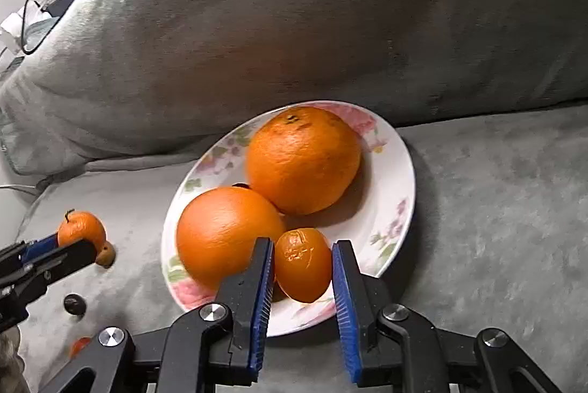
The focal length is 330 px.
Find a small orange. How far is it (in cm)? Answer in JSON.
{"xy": [303, 256], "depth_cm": 11.6}
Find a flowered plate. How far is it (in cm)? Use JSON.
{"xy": [372, 215], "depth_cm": 18.8}
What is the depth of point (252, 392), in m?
0.15
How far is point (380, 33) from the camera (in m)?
0.19
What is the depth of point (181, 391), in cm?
5.0
